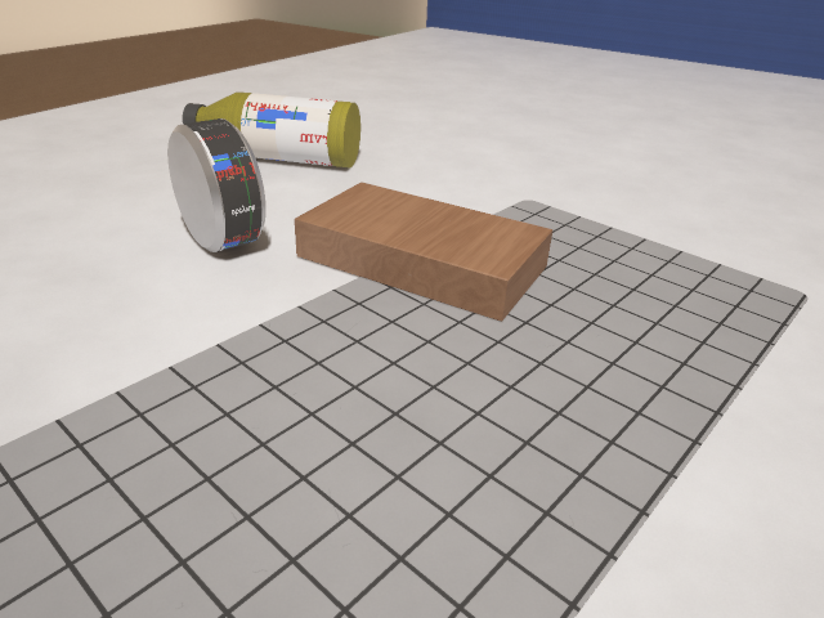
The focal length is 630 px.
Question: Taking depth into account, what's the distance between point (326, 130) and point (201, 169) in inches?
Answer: About 7.4 inches

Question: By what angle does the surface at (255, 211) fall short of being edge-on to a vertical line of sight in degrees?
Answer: About 7 deg

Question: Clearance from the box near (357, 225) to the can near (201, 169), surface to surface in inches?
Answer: About 0.7 inches

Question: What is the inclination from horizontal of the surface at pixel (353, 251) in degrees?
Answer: About 90 deg

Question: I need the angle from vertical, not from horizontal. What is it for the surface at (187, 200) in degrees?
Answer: About 0 deg

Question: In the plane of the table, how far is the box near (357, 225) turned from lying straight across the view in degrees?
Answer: About 29 deg

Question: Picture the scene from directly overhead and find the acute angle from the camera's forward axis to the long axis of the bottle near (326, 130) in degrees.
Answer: About 80 deg

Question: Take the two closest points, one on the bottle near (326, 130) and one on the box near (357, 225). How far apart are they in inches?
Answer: About 3.6 inches

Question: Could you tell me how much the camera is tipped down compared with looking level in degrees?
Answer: About 32 deg

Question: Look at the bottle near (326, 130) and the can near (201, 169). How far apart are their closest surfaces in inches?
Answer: About 4.5 inches

